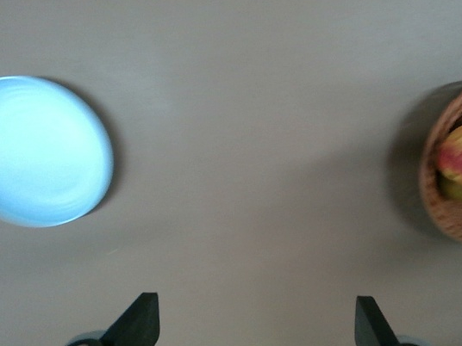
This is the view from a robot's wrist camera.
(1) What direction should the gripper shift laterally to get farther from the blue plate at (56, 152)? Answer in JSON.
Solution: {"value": "right"}
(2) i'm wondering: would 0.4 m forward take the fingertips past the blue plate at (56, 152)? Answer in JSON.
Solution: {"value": true}
